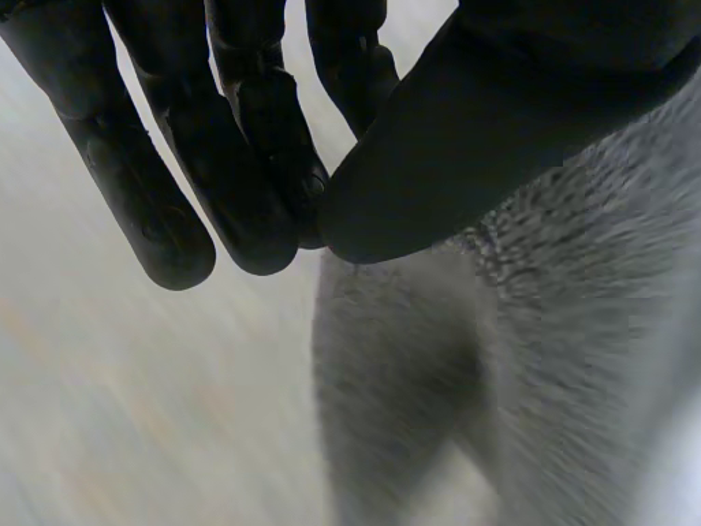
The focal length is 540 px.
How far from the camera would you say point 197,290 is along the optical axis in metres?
0.567

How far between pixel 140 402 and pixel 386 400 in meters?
0.260

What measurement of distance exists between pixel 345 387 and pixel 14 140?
43.9 centimetres

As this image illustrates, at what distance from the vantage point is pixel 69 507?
511mm

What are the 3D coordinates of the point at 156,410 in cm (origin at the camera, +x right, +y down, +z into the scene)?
(-20.1, 15.3, 54.1)

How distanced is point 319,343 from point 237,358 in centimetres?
8.9

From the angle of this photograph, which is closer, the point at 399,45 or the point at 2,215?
the point at 2,215

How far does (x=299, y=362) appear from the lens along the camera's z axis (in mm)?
575

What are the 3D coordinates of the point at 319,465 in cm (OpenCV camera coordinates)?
(-3.3, 21.5, 56.0)

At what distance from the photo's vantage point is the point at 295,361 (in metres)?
0.575

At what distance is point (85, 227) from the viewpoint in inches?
21.76

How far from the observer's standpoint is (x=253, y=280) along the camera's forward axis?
1.902ft

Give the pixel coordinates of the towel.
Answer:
(569, 303)

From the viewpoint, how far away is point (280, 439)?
55.8 centimetres

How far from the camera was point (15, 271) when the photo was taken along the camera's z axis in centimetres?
53.4

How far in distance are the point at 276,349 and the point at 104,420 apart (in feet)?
0.623
